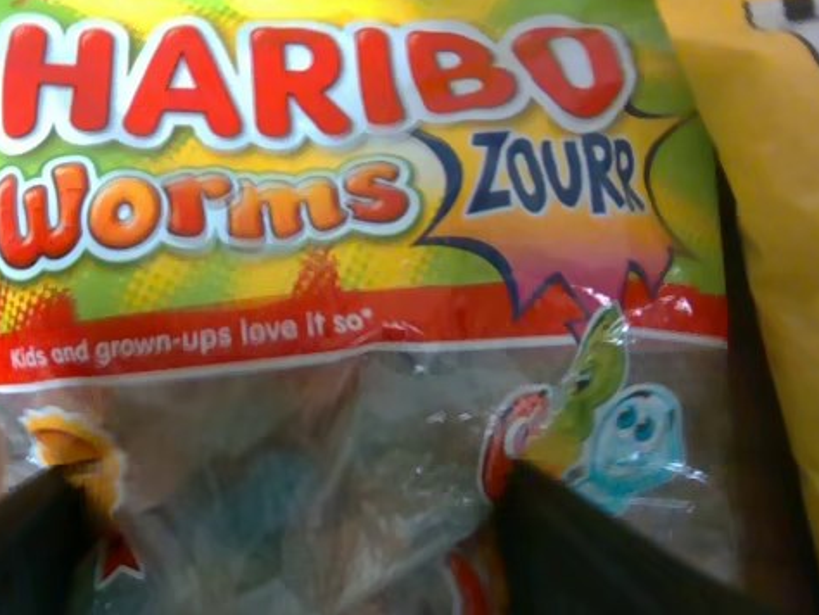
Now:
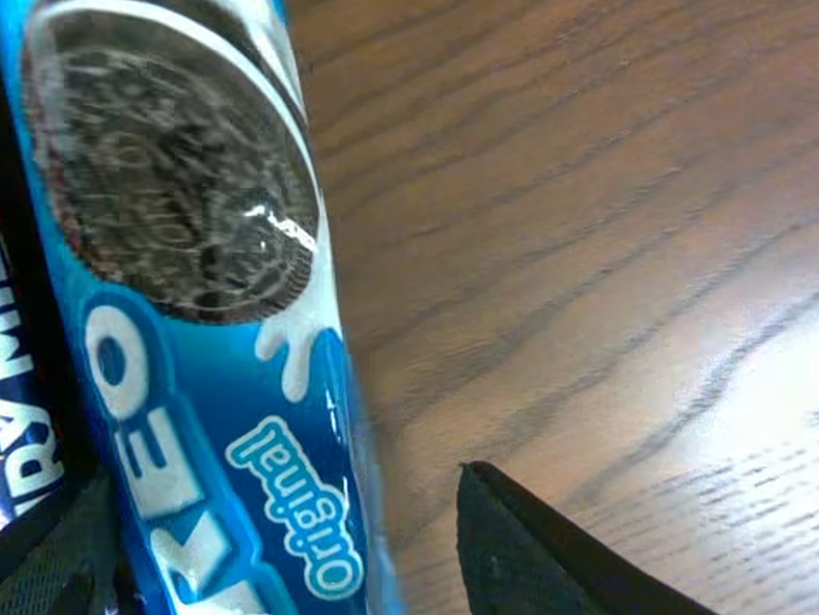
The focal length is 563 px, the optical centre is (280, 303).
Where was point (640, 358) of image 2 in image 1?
out of view
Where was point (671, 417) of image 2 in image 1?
out of view
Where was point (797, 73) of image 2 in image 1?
out of view
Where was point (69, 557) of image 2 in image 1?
on the gripper
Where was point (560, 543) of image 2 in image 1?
on the gripper
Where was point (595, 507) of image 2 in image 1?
out of view
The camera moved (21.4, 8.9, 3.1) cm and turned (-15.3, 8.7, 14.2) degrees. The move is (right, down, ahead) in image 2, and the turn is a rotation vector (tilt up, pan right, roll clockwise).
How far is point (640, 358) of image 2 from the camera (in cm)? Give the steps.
In image 1: out of view, so can't triangulate
Depth ≈ 13.1 cm
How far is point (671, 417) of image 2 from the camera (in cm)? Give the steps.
In image 1: out of view, so can't triangulate
Depth ≈ 13.4 cm
